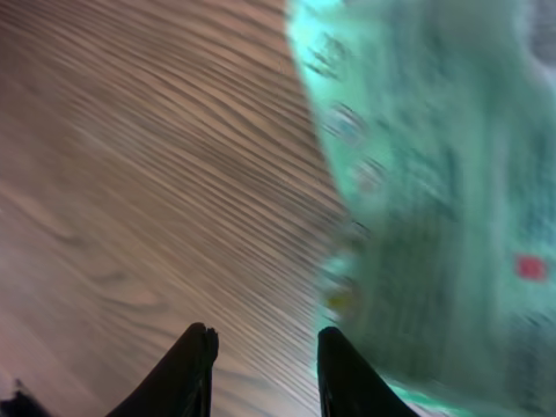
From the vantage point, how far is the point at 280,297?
151 mm

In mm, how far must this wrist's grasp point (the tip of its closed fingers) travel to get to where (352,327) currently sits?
47

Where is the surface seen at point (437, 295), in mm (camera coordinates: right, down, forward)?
(50, 28, 119)

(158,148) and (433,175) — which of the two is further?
(158,148)

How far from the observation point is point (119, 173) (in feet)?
0.588

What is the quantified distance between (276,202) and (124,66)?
9.0cm

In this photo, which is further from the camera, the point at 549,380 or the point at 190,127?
the point at 190,127

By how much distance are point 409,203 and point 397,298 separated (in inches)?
1.23

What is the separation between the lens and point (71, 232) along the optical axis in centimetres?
21.4

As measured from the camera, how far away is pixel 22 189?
0.750 ft

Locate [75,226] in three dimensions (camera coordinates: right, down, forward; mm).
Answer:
(-114, 10, 210)

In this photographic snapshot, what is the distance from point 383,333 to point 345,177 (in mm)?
54

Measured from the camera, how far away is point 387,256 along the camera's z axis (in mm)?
123

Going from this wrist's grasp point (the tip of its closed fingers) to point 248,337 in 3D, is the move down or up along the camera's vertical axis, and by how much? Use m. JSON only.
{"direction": "down", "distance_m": 0.023}

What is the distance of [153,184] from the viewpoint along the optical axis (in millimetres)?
170

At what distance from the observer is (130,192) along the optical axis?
17.9 centimetres

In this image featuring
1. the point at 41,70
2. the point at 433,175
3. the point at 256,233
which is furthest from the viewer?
the point at 41,70

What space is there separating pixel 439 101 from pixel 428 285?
0.057 meters

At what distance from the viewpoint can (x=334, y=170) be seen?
0.125 metres

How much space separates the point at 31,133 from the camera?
20.8 centimetres

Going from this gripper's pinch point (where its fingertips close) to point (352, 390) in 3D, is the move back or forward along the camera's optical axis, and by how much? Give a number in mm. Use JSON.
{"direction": "back", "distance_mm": 31}

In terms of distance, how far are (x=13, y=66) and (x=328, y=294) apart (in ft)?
0.670

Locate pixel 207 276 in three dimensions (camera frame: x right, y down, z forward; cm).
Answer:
(-3.1, 3.0, 16.8)

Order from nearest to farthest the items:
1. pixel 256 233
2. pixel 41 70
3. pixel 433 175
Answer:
1. pixel 433 175
2. pixel 256 233
3. pixel 41 70

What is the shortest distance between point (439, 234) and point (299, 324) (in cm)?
6.6

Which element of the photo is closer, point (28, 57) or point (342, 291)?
point (342, 291)

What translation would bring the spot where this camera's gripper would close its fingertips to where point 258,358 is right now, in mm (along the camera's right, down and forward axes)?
(-7, 32, 72)
